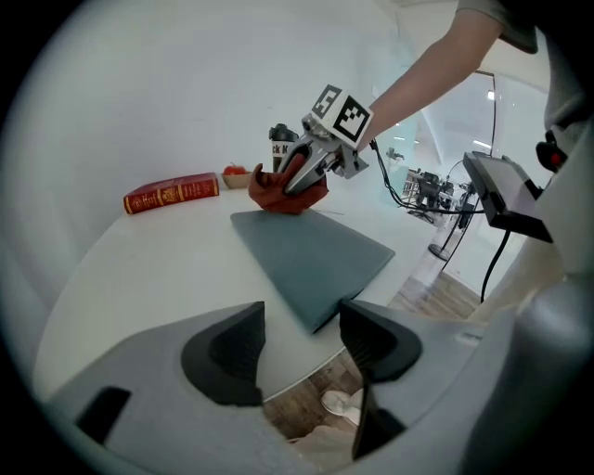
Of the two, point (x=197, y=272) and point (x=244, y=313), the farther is point (x=197, y=272).
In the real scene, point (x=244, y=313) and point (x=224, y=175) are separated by 47.0 centimeters, point to point.
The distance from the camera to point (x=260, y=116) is 45.0 centimeters.
